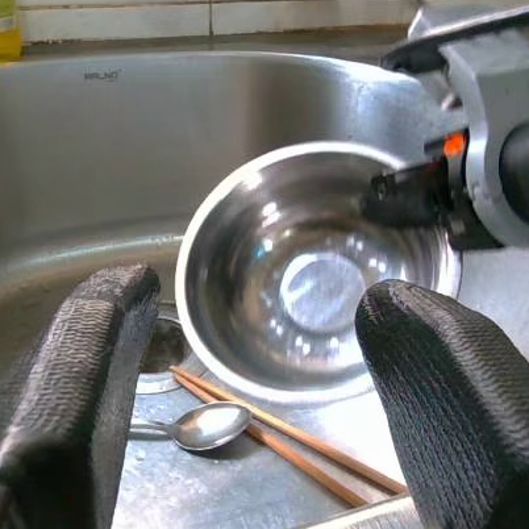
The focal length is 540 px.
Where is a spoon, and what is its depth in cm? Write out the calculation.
Position in the image: (207, 424)
Opposite edges: (143, 440), (251, 418)
Size in pixels = √((251 - 143)² + (440 - 418)²) = 110 px
Physical size ≈ 7.5 cm
Distance from the camera = focal length · physical size / size in pixels = 540 · 7.5 / 110 = 36.8 cm
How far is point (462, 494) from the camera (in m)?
0.07
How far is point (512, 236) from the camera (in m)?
0.21
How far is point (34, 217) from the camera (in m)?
0.49
